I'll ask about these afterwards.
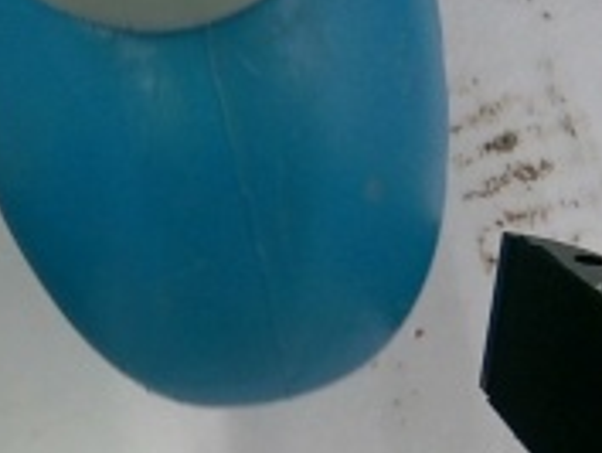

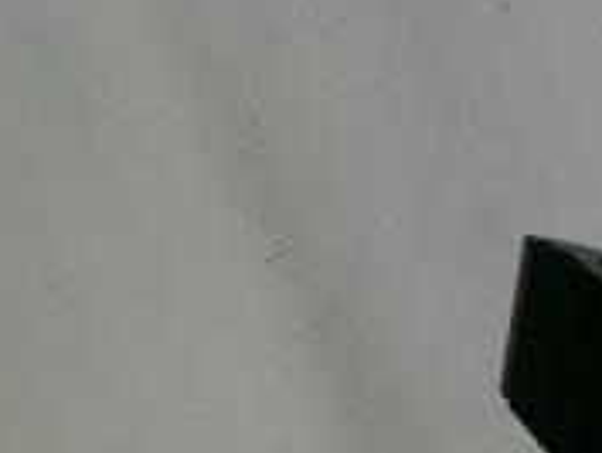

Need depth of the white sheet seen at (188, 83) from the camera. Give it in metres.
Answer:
0.243 meters or so.
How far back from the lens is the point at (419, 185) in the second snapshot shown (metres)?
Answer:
The camera is 0.253 meters from the point at (419, 185) in the second snapshot shown.
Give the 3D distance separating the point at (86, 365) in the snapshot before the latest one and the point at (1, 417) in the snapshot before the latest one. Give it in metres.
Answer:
0.031 meters or so.
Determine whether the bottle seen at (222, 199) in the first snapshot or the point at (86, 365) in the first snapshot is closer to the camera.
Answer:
the bottle seen at (222, 199) in the first snapshot
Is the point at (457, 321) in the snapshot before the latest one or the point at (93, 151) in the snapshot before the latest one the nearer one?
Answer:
The point at (93, 151) in the snapshot before the latest one is nearer the lens.
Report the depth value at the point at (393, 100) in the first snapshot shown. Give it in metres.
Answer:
0.073 meters, roughly.
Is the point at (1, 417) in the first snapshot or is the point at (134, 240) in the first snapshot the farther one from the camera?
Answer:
The point at (1, 417) in the first snapshot is further.
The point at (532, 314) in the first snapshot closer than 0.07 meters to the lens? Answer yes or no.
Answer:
No.
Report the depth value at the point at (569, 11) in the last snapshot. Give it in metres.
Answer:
Somewhere near 0.253 meters.
